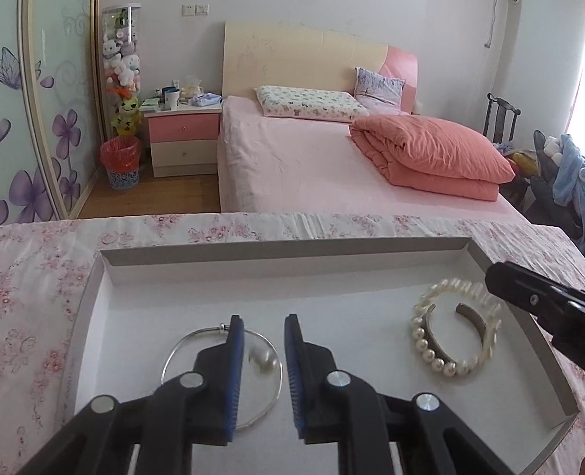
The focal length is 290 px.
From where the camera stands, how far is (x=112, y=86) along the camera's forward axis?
4.591ft

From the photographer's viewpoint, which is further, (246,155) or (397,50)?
(397,50)

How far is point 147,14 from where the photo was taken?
1.31 m

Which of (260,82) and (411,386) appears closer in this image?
(411,386)

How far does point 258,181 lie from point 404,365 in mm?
860

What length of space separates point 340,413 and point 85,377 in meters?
0.14

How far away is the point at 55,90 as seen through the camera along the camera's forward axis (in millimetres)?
963

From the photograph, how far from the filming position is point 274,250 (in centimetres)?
20.6

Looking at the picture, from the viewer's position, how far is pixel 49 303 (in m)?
0.16

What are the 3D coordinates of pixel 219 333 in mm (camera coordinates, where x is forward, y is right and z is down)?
(172, -45, 60)

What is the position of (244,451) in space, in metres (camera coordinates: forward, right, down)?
(0.119, -0.022, 0.110)

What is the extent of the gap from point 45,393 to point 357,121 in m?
1.53

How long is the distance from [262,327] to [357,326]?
0.218 feet

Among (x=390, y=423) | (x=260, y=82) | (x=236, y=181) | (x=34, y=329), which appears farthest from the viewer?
(x=260, y=82)

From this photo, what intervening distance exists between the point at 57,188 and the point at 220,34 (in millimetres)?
1385

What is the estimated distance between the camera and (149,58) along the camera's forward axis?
1514mm

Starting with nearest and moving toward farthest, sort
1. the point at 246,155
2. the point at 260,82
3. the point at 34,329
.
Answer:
the point at 34,329
the point at 246,155
the point at 260,82

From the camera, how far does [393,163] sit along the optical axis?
1105 millimetres

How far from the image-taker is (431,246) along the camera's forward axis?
9.70 inches

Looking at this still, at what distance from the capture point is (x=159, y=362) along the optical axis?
5.88 inches

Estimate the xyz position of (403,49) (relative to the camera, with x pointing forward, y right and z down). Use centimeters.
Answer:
(187.0, 92.5, -150.4)

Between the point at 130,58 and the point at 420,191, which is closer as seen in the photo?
the point at 420,191

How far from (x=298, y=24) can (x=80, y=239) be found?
205.0cm
